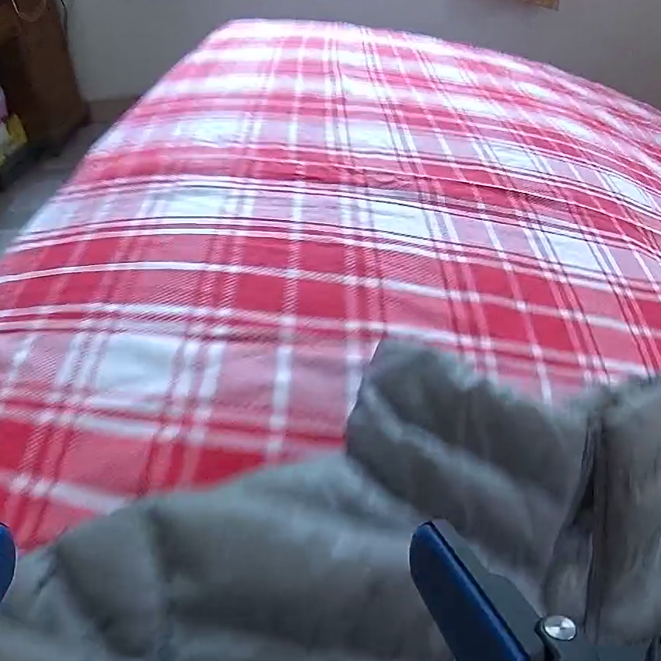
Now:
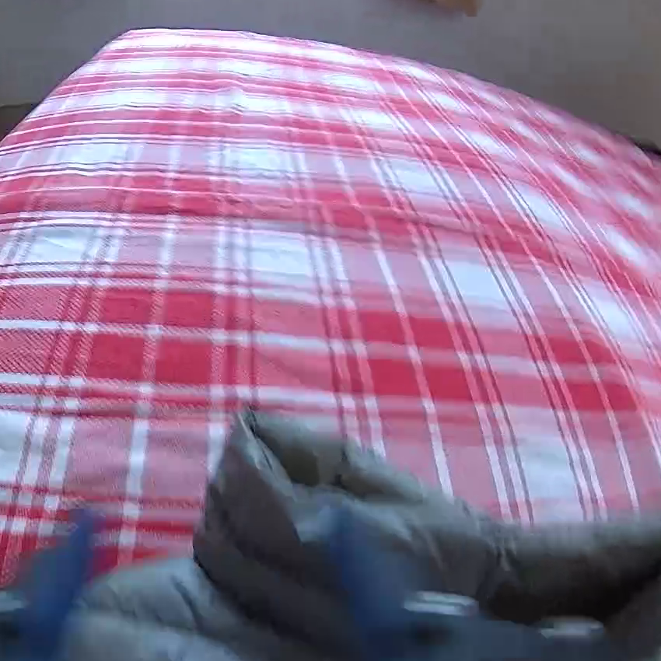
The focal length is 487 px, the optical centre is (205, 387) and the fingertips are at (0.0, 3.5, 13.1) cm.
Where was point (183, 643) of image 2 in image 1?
[334, 524]
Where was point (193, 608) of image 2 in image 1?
[344, 494]
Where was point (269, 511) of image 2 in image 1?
[418, 410]
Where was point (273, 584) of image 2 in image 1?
[420, 468]
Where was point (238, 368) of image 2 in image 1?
[369, 307]
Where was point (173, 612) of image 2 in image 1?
[325, 498]
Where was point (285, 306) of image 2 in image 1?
[407, 259]
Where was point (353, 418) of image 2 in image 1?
[472, 354]
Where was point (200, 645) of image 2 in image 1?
[351, 527]
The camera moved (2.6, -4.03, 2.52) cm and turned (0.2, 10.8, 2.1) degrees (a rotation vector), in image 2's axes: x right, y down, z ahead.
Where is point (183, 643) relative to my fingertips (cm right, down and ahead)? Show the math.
In image 1: (334, 524)
Lens distortion: too large to triangulate
Depth ≈ 16.0 cm
Right of the camera ≈ -0.8 cm
Down from the camera ≈ 9.3 cm
From the fingertips = (right, down, depth) - fingertips = (-0.8, 9.3, 16.0) - (0.0, 3.5, 13.1) = (-0.8, 5.8, 2.9) cm
Is that point where the fingertips would close? no
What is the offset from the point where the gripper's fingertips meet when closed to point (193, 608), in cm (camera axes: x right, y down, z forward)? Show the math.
In image 1: (344, 494)
Lens distortion: too large to triangulate
Depth ≈ 16.7 cm
Right of the camera ≈ -0.4 cm
Down from the camera ≈ 8.2 cm
From the fingertips = (right, down, depth) - fingertips = (-0.4, 8.2, 16.7) - (0.0, 3.5, 13.1) = (-0.4, 4.7, 3.6) cm
Is that point where the fingertips would close? no
